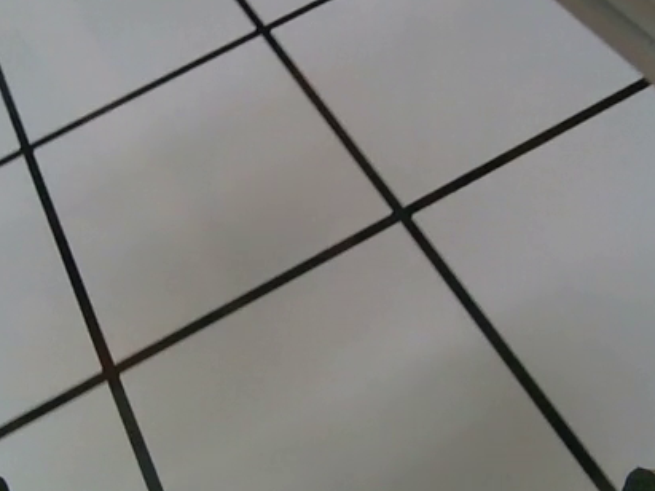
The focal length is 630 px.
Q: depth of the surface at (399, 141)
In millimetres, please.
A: The surface at (399, 141) sits about 213 millimetres away.
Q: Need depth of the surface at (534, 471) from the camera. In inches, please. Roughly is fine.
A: The depth is 6 inches.
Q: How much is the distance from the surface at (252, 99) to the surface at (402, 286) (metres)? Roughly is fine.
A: Somewhere around 0.09 metres.
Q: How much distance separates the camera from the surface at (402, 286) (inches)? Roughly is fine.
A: Roughly 7 inches from the viewpoint.
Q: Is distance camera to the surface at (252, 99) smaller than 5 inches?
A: no
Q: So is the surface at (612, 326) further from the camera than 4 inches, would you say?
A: yes
